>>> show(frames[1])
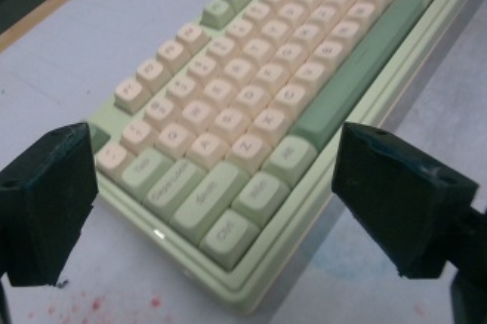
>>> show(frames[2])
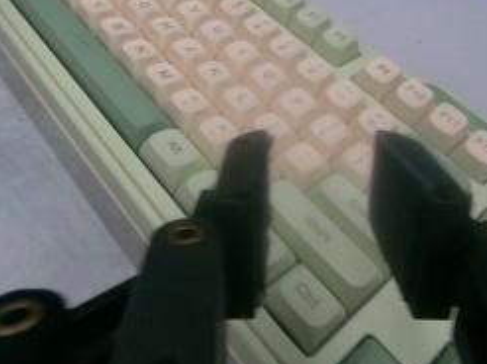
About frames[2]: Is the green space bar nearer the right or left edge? left
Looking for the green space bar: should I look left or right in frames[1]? right
